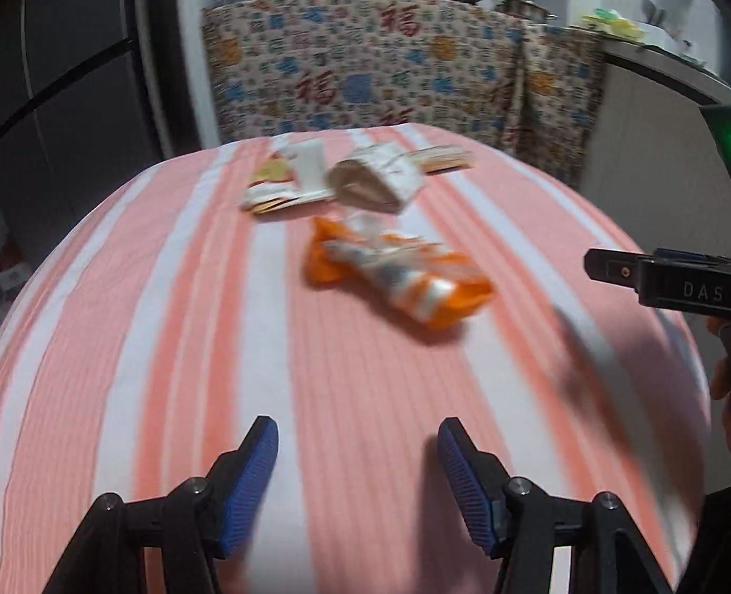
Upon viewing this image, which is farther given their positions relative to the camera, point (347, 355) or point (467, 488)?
point (347, 355)

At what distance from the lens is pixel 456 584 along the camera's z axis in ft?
0.236

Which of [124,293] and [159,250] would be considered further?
[159,250]

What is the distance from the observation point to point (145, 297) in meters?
0.173

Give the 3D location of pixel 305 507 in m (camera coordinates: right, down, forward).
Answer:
(-0.021, 0.073, 0.094)

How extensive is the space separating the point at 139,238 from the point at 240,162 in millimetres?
163

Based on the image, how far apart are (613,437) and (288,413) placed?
153 mm

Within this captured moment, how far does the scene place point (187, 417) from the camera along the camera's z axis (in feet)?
0.382

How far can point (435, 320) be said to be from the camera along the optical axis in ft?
0.466

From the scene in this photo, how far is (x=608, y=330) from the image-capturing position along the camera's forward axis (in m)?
0.159

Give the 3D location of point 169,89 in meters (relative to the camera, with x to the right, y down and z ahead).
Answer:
(-0.528, -0.602, 0.635)

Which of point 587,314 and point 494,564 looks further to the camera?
point 587,314

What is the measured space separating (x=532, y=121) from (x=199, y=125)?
99.6cm

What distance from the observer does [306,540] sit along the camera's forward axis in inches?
3.33

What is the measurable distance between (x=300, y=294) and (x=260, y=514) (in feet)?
0.369

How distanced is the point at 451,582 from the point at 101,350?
0.691 feet

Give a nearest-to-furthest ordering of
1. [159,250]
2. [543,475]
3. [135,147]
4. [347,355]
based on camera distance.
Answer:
[543,475], [347,355], [159,250], [135,147]

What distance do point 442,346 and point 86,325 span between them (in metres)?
0.223

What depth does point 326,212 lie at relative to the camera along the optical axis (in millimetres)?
238

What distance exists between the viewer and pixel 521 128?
884mm

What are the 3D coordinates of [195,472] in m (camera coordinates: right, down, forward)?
(-0.067, 0.067, 0.099)

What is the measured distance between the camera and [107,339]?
0.148 m

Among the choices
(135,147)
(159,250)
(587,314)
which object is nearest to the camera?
(587,314)
